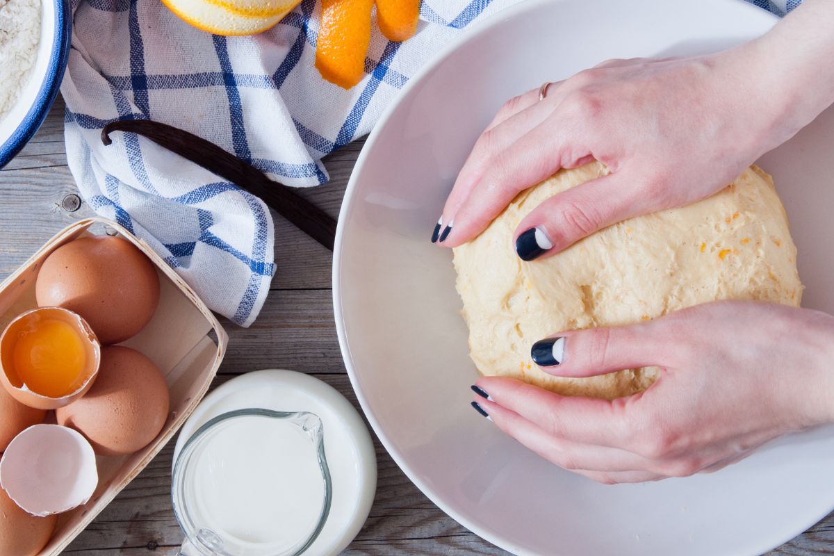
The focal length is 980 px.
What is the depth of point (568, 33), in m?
0.448
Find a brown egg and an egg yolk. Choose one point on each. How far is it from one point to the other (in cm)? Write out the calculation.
Brown egg: pixel (101, 285), depth ≈ 47.0 cm
Egg yolk: pixel (51, 358), depth ≈ 46.9 cm
Difference across the image ≈ 4.2 cm
Depth difference = 47.0 - 46.9 = 0.1 cm
Total distance = √(difference across the image² + depth difference²) = √(4.2² + 0.1²) = 4.2 cm
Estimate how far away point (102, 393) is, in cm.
47.0
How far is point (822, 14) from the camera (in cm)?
37.6
